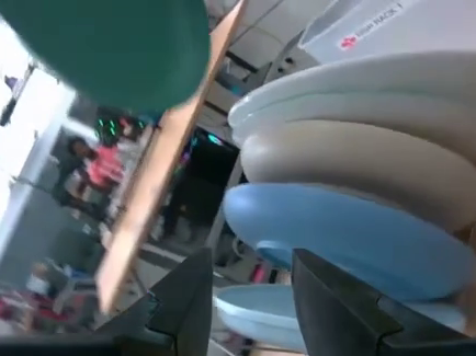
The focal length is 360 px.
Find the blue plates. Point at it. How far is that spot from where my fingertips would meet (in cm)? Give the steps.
Where the fingertips would meet: at (253, 262), depth ≈ 11.0 cm
Blue plates: at (360, 234), depth ≈ 21.3 cm
Ahead = object depth - fingertip depth = 21.3 - 11.0 = 10.3 cm
Right of the fingertips ≈ 7.4 cm
Down from the fingertips ≈ 0.2 cm
Distance = √(ahead² + right² + down²) = √(10.3² + 7.4² + 0.2²) = 12.7 cm
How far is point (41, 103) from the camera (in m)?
3.674
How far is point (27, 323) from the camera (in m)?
3.953
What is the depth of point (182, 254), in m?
2.416
